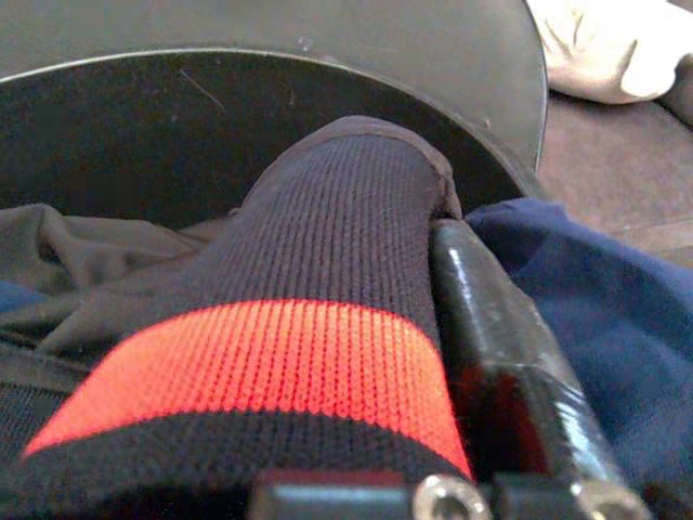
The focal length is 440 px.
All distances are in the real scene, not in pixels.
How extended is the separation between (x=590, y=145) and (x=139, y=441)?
755 mm

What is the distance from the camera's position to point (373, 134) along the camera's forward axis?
0.296 ft

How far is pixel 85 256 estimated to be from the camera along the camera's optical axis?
0.182 metres

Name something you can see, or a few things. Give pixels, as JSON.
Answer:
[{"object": "red band", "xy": [314, 347]}]

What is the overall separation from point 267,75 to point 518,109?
167mm

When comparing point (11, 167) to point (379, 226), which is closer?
point (379, 226)

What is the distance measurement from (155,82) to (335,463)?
25.0cm

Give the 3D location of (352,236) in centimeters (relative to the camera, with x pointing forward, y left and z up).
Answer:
(6.4, -0.1, 0.3)

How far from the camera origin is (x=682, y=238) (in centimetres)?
62.8

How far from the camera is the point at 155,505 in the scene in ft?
0.190

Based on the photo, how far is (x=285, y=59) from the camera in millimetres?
250

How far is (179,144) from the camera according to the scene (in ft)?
0.903

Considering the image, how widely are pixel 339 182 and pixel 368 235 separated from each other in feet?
0.041

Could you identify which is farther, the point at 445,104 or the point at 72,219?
the point at 445,104

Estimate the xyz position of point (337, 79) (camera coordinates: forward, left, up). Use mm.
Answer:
(252, 5, 102)

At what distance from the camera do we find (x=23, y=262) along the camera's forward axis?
178 millimetres

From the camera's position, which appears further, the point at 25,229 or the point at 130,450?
the point at 25,229

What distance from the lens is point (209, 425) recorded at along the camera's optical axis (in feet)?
0.208
